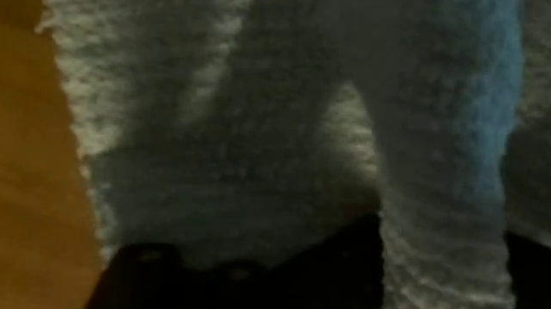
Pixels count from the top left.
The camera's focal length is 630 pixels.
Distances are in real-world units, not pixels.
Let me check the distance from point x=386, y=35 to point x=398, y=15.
roughly 0.2 inches

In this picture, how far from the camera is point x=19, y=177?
roughly 6.1 inches

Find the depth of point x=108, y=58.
roughly 5.1 inches

